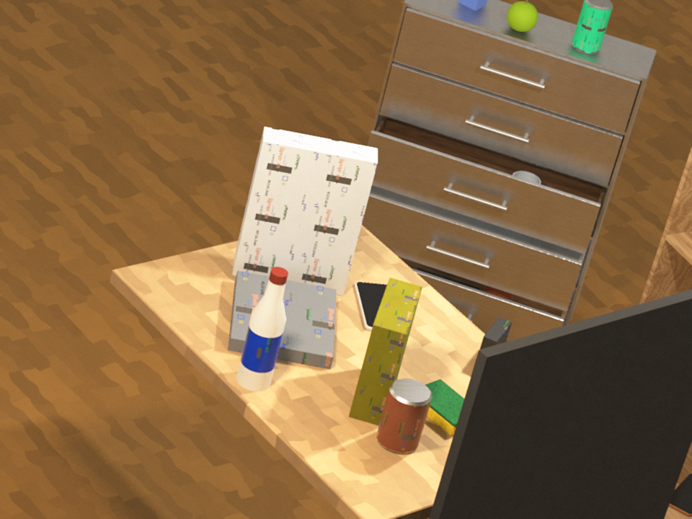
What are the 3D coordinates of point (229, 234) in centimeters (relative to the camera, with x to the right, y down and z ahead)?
(-28.3, -6.0, 638.9)

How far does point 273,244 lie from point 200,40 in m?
2.479

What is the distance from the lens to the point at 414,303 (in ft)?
14.763

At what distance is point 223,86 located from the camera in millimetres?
6991

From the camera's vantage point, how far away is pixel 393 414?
442.8 cm

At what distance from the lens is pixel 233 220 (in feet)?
21.145

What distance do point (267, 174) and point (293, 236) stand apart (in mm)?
139

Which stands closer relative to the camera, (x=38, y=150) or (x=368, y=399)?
(x=368, y=399)

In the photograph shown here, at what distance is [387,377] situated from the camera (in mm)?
4466

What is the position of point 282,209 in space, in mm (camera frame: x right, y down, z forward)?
(-115, -90, 4733)

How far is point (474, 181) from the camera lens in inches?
238.66

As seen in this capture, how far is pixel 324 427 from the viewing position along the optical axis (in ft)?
14.703

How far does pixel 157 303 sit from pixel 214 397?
1.158 metres

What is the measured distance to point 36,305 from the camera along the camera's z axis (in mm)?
5970

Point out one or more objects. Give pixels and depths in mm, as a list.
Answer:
- box [385, 349]: 4438 mm

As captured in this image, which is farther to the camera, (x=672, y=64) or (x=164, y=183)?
(x=672, y=64)

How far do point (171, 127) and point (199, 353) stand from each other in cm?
223.6

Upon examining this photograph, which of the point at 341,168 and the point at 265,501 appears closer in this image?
the point at 341,168
